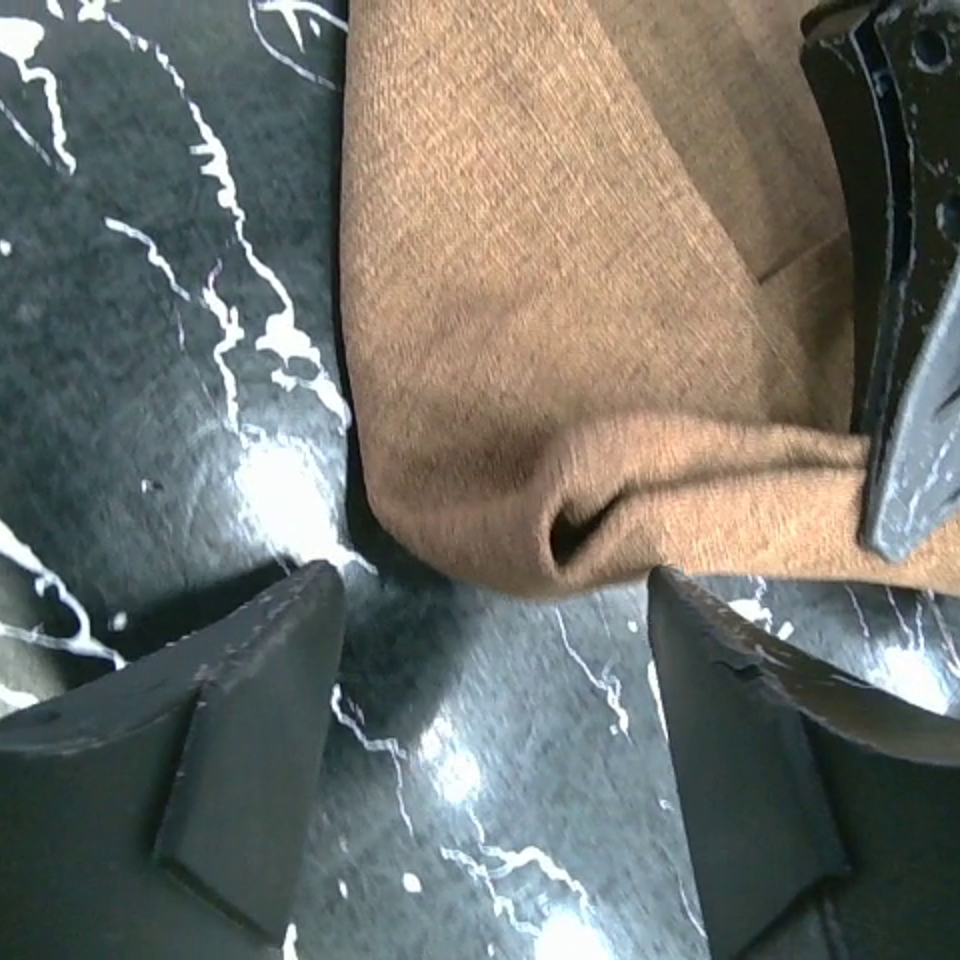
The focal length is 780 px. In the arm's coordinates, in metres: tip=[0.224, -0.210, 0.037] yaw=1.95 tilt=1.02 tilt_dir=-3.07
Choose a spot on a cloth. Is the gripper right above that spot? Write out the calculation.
Cloth: at (595, 255)
Spot straight below the gripper: (481, 586)
Error right in the picture ≈ 0.034 m
Error up in the picture ≈ 0.079 m
Picture right, in the arm's axes = (cos(yaw), sin(yaw)) = (cos(1.95), sin(1.95)) = (-0.370, 0.929)
Picture up, in the arm's axes = (-sin(yaw), cos(yaw)) = (-0.929, -0.370)
Move = error right × picture right + error up × picture up = 0.034 × (-0.370, 0.929) + 0.079 × (-0.929, -0.370) = (-0.086, 0.002) m
Goal = tip + move = (0.224, -0.210) + (-0.086, 0.002) = (0.138, -0.208) m
Distance to move = √((-0.086)² + 0.002²) = 0.086 m
Lined up (within 0.02 m)? 0.086 ≥ 0.02, so no
